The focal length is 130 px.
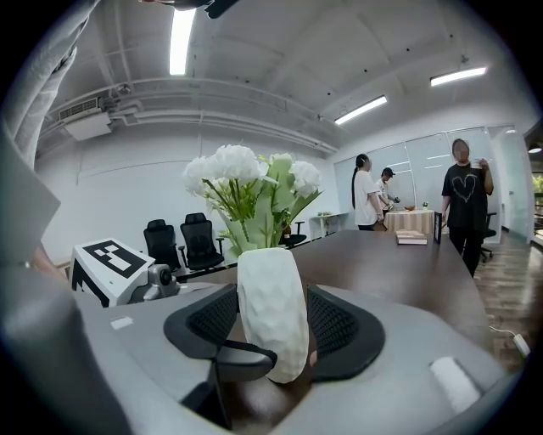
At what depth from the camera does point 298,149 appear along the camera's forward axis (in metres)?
3.325

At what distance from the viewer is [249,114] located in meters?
2.456

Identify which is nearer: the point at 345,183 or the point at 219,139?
the point at 219,139

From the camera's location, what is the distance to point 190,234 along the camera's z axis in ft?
5.956

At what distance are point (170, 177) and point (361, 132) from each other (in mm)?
4712

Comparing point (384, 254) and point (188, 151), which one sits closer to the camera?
point (384, 254)

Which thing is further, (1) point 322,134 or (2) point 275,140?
(1) point 322,134

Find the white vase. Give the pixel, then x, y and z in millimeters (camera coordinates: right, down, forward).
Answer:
(271,294), at (0, 60, 94)

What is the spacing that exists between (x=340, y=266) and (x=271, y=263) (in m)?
0.474

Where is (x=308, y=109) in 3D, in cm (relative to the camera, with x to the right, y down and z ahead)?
(74.5, -222.3, 205.8)

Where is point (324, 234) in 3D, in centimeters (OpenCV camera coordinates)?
(141.8, 38.6, 326.4)

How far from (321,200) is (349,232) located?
9.140ft

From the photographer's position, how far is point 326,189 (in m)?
3.659

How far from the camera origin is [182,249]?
150.0 centimetres

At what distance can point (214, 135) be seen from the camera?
2.201m

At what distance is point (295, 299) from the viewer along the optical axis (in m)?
0.106

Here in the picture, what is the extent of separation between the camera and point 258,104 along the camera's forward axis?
241.6 cm

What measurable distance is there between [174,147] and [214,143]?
76.7 centimetres
